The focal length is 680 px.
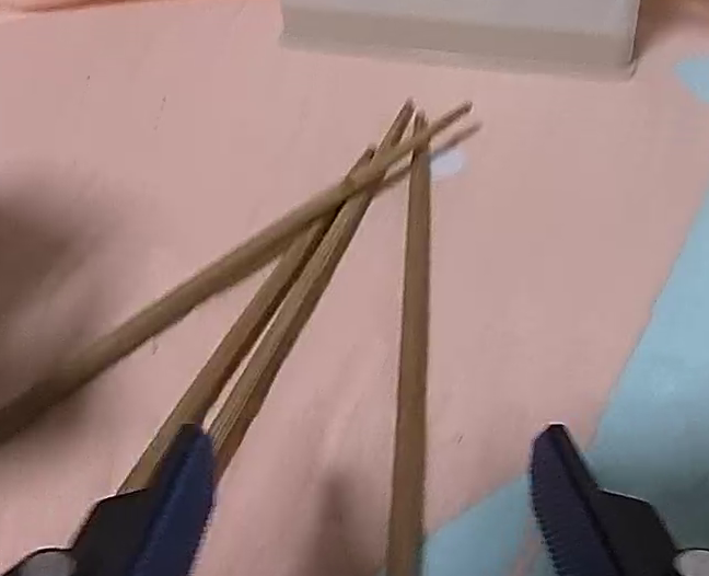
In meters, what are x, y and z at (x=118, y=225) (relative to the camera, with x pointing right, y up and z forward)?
(-0.092, 0.024, 0.252)

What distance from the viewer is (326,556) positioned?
15.7 centimetres

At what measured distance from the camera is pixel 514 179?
0.255 metres

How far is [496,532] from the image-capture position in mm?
157

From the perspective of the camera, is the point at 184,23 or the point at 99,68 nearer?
the point at 99,68

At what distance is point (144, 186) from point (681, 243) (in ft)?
0.695

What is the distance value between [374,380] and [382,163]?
0.099m

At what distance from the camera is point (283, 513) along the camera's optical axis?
0.544ft

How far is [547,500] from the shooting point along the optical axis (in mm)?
105

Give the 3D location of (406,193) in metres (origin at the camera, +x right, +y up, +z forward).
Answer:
(0.020, 0.036, 0.253)

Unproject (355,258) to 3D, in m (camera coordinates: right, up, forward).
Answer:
(0.000, 0.010, 0.230)

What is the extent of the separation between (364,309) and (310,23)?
0.197 metres

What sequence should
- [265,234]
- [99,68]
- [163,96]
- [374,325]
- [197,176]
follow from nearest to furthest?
1. [374,325]
2. [265,234]
3. [197,176]
4. [163,96]
5. [99,68]

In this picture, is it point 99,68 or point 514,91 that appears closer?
point 514,91

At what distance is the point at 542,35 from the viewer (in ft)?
0.992

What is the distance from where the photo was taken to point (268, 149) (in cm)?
28.1

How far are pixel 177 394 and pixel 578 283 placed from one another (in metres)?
0.132

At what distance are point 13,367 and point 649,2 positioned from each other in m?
0.388

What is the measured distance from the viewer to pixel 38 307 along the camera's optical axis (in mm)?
224

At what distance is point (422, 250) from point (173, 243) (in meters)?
0.091

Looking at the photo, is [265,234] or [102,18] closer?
[265,234]

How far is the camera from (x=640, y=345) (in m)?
0.193

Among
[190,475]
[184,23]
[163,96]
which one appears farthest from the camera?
[184,23]
